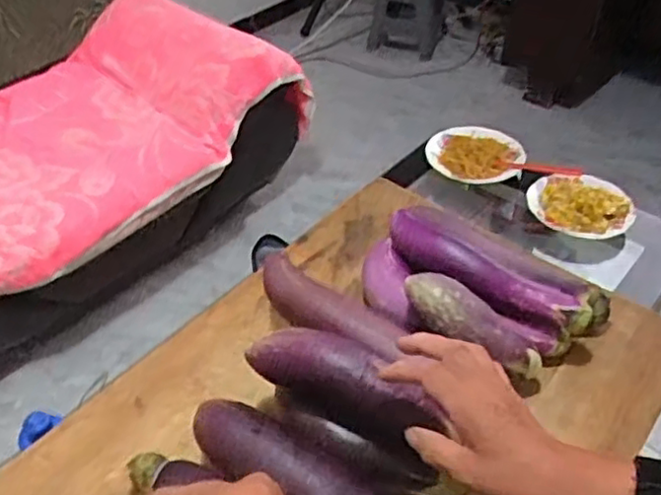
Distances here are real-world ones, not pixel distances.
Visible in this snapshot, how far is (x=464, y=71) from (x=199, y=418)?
8.071ft

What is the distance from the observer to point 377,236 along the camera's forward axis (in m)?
0.82

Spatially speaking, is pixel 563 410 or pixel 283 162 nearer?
pixel 563 410

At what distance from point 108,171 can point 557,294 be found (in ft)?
3.85

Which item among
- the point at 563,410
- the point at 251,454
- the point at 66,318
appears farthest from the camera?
the point at 66,318

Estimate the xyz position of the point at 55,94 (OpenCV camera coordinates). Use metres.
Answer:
(-0.716, -0.400, 1.782)

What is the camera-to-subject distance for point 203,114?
168.0 centimetres

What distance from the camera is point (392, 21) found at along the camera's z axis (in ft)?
9.24

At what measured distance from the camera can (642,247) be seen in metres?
1.31

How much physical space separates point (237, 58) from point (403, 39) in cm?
128.8

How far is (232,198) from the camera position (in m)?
1.93

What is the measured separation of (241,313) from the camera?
708 millimetres

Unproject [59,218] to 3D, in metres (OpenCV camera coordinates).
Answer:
(-0.562, -0.060, 1.418)

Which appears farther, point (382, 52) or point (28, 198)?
point (382, 52)

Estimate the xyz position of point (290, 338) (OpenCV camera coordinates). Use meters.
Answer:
(-0.033, 0.076, 0.572)

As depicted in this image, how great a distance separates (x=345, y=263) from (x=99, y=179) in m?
0.95

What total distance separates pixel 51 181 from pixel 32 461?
1.00 metres

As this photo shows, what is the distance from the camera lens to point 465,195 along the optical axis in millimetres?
1503

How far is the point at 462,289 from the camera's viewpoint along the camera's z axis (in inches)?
24.49

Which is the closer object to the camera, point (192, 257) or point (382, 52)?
point (192, 257)

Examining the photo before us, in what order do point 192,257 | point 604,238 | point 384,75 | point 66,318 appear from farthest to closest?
point 384,75 > point 192,257 > point 66,318 > point 604,238

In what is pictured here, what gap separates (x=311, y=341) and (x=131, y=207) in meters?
1.08

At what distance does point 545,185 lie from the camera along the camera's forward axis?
4.495ft
